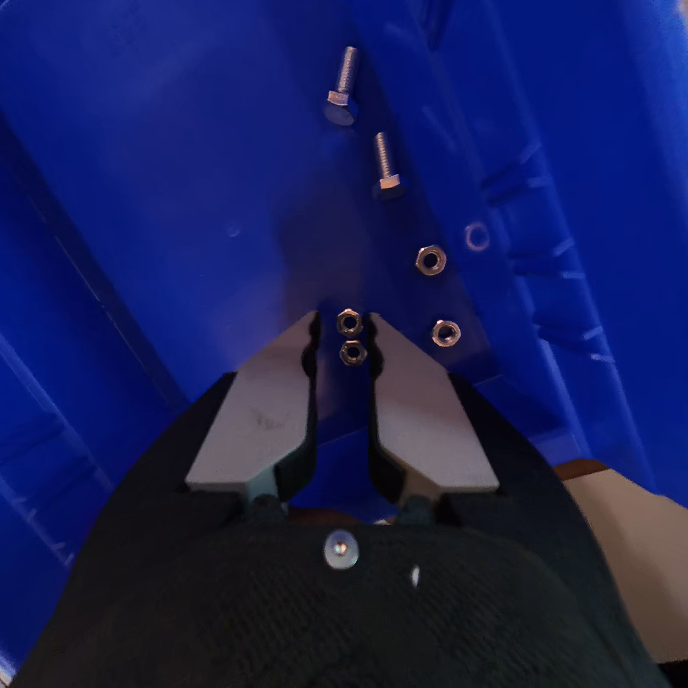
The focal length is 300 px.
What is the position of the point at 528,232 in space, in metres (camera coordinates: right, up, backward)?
(0.051, 0.031, -0.082)

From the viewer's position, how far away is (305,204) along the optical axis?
14.4cm

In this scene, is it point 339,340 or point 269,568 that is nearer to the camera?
point 269,568

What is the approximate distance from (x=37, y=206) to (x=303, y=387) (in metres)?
0.186

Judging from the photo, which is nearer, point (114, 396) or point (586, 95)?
point (586, 95)

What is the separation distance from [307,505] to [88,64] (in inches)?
9.08

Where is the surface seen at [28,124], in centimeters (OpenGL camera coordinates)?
(-15.8, 11.0, -14.9)

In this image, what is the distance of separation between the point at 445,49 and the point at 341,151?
6.4cm

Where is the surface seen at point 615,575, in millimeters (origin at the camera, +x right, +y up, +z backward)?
(167, -142, -183)

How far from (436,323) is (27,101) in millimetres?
230

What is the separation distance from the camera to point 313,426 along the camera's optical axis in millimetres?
77

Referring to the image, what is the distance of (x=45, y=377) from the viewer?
5.25 inches

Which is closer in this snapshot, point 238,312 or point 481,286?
point 481,286

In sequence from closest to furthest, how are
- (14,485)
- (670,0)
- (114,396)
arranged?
1. (670,0)
2. (14,485)
3. (114,396)

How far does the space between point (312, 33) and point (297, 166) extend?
5.1 centimetres

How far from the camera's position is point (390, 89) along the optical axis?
11.9 centimetres

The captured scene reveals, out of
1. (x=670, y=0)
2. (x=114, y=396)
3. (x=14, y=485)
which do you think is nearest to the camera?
(x=670, y=0)

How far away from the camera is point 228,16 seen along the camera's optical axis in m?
0.128

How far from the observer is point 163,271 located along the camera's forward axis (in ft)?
0.526

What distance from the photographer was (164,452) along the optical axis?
0.229 feet

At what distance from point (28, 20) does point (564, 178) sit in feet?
0.769

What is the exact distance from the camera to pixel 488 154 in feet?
0.269

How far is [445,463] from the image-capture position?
0.068 meters
